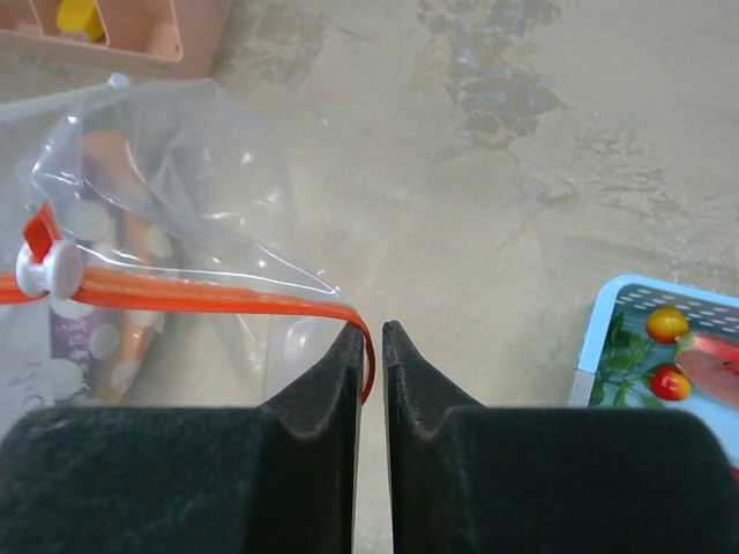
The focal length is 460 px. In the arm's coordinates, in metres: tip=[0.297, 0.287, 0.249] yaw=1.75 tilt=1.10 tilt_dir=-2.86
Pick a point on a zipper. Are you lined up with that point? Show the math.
Zipper: pixel (106, 287)
Going straight down, the gripper lands at: (433, 355)
Gap right in the picture ≈ -0.065 m
Gap up in the picture ≈ 0.009 m
Picture right, in the arm's axes = (cos(yaw), sin(yaw)) = (cos(1.75), sin(1.75)) = (-0.178, 0.984)
Picture up, in the arm's axes = (-sin(yaw), cos(yaw)) = (-0.984, -0.178)
Move = gap right × picture right + gap up × picture up = -0.065 × (-0.178, 0.984) + 0.009 × (-0.984, -0.178) = (0.003, -0.066) m
Target = tip + move = (0.297, 0.287) + (0.003, -0.066) = (0.300, 0.221) m
Distance to move = √(0.003² + (-0.066)²) = 0.066 m
Lined up (within 0.02 m)? 0.066 ≥ 0.02, so no
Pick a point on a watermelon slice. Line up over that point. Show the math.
Watermelon slice: pixel (707, 358)
Going straight down, the gripper lands at: (433, 355)
Gap right in the picture ≈ 0.173 m
Gap up in the picture ≈ -0.007 m
Picture right, in the arm's axes = (cos(yaw), sin(yaw)) = (cos(1.75), sin(1.75)) = (-0.178, 0.984)
Picture up, in the arm's axes = (-sin(yaw), cos(yaw)) = (-0.984, -0.178)
Move = gap right × picture right + gap up × picture up = 0.173 × (-0.178, 0.984) + (-0.007) × (-0.984, -0.178) = (-0.024, 0.171) m
Target = tip + move = (0.297, 0.287) + (-0.024, 0.171) = (0.273, 0.458) m
Distance to move = √((-0.024)² + 0.171²) = 0.173 m
Lined up before the move (within 0.02 m)? 0.173 ≥ 0.02, so no
